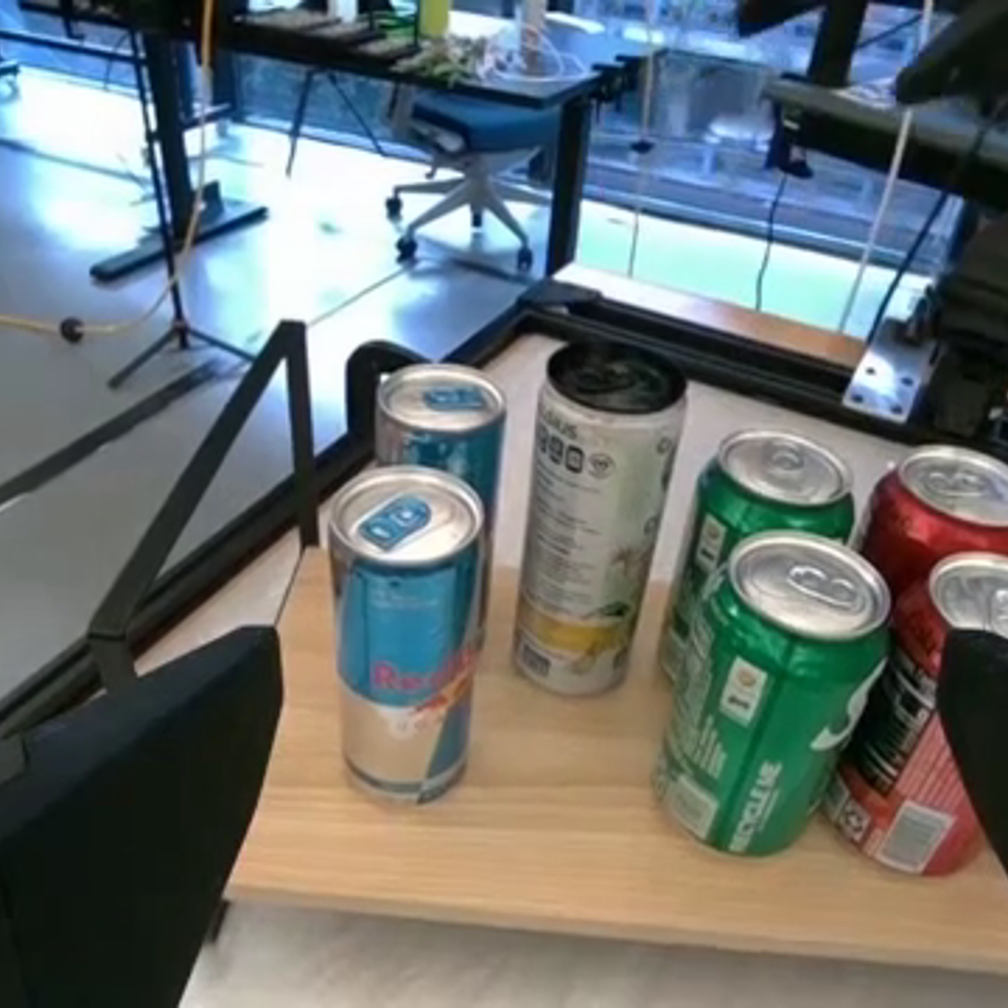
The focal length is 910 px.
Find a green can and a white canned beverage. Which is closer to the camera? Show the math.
Green can: pixel (788, 625), depth ~ 29.1 cm
White canned beverage: pixel (614, 393), depth ~ 33.7 cm
Depths: 29.1 < 33.7
Closer to the camera: green can
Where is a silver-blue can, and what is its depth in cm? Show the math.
Position in the image: (410, 522)
Endpoints: (337, 634), (483, 634)
Span in pixels = 483 - 337 = 146 px
Physical span ~ 5.1 cm
Distance from the camera = focal length * physical span / span in pixels = 910 * 5.1 / 146 = 31.8 cm
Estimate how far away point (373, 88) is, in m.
3.68
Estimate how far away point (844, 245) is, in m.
3.08
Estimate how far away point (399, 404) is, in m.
0.36
